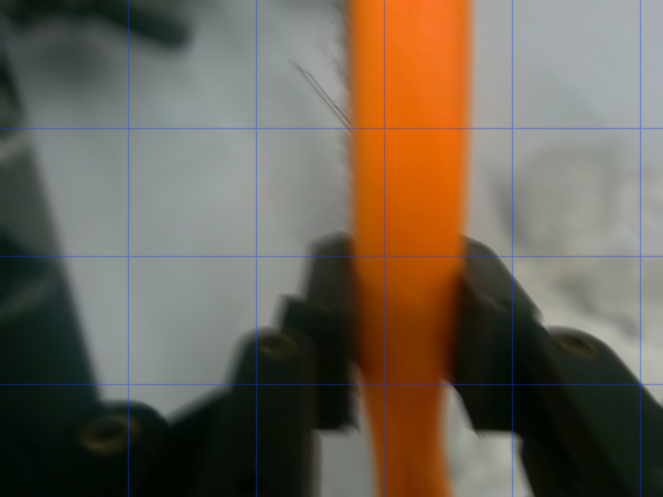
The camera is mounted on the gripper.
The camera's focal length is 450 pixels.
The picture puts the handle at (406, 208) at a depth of 8 centimetres.
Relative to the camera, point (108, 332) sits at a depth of 24 centimetres.
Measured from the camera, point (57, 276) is 25 centimetres away.
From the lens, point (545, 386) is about 6 centimetres away.
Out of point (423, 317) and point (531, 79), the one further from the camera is point (531, 79).
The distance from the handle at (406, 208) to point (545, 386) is 4 centimetres.
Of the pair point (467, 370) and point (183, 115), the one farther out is point (183, 115).
